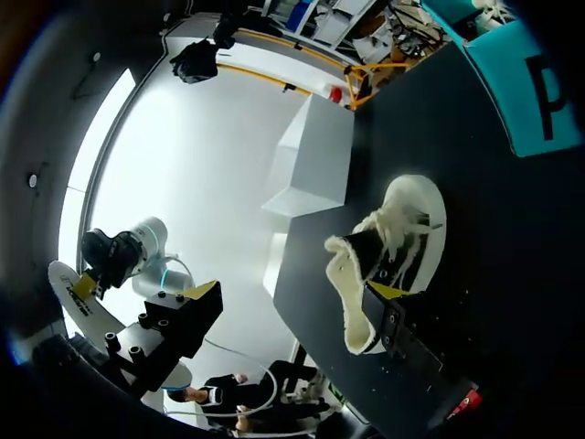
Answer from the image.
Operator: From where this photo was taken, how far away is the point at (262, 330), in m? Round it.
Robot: 1.57 m
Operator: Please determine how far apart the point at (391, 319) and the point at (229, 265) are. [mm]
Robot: 1590 mm
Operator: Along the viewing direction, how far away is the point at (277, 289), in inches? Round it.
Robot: 30 in
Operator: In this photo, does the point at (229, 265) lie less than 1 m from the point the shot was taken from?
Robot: No
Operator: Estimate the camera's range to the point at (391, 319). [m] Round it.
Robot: 0.07 m
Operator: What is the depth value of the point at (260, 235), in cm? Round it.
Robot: 160 cm
